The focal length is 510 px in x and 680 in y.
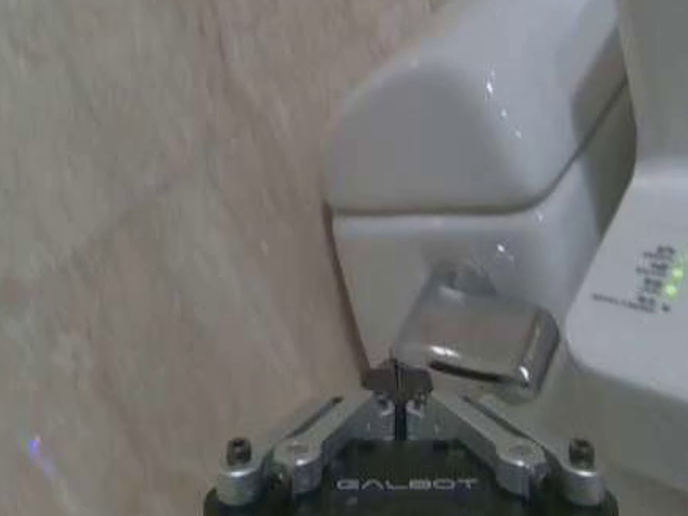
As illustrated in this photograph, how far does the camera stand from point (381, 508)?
11.7 centimetres

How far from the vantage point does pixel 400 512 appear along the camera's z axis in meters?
0.115

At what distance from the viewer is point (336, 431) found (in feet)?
0.459

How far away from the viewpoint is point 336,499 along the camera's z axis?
122 mm

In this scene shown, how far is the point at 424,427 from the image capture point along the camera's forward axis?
156mm

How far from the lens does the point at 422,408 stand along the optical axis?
0.158m

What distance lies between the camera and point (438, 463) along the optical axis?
0.135m

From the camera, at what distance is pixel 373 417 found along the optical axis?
0.153m

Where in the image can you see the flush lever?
[476, 340]
